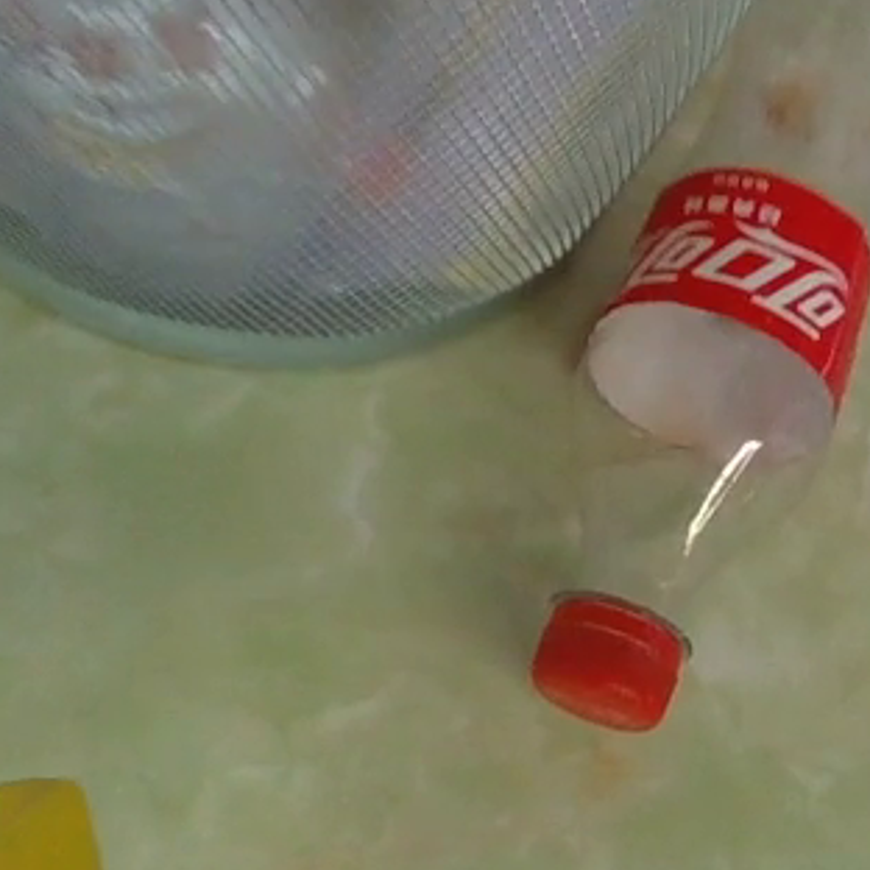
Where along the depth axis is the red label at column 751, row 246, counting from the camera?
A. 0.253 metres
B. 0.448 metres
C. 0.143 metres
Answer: A. 0.253 metres
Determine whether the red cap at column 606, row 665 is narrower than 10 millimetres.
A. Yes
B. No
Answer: B. No
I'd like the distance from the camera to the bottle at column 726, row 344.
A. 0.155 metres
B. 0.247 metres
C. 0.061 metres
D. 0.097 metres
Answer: B. 0.247 metres
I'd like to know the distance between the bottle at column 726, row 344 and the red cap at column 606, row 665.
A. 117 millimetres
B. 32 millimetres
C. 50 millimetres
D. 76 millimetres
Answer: D. 76 millimetres
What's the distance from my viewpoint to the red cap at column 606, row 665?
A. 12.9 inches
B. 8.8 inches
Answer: B. 8.8 inches
